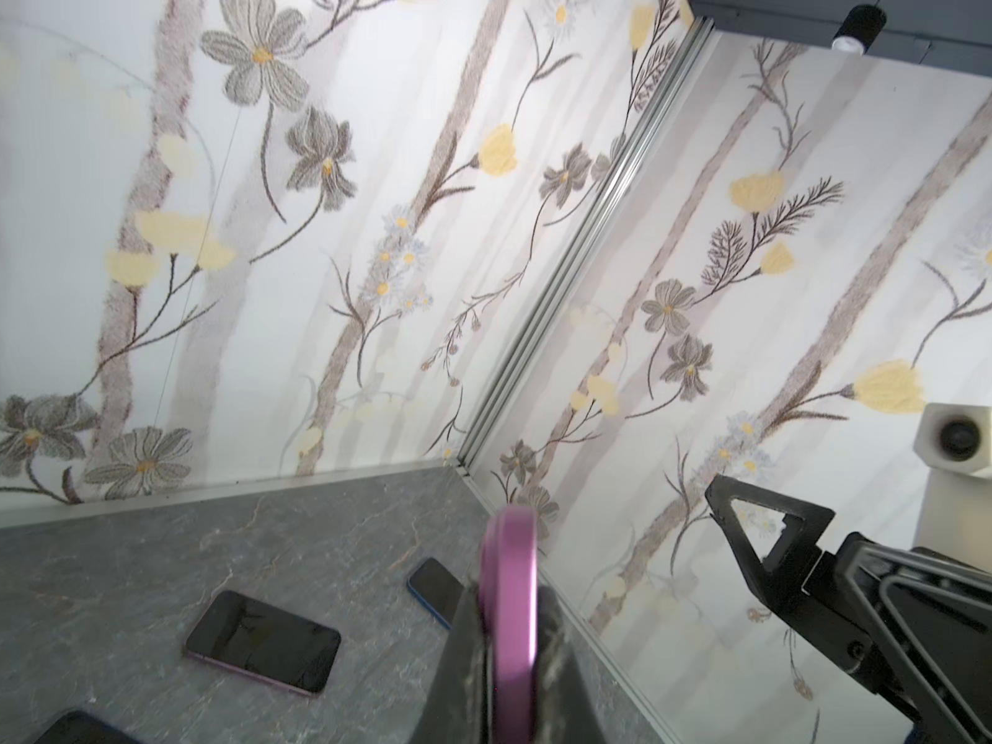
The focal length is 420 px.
If the column index for the purple phone @ 246,637 were accidentally copied from the blue-edged phone @ 432,584, would it be too large or too small, with columns numbered left to right?
too large

If I put my fingers on the right side of the blue-edged phone @ 432,584, from the camera's view, are they between the blue-edged phone @ 432,584 and the purple phone @ 246,637?
no

